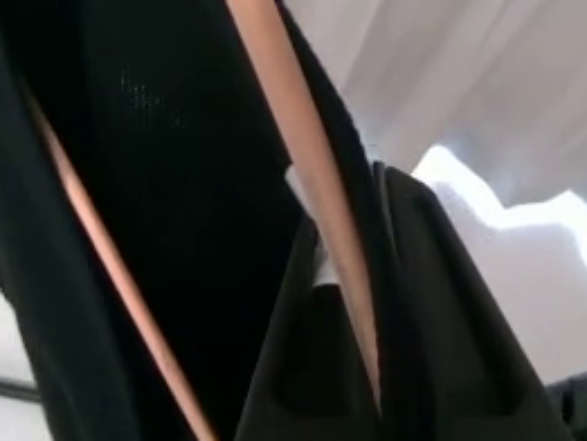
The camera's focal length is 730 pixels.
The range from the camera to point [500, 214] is 125.9 cm.
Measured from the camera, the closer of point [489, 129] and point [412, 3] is point [412, 3].
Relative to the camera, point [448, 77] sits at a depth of 101.3 cm.
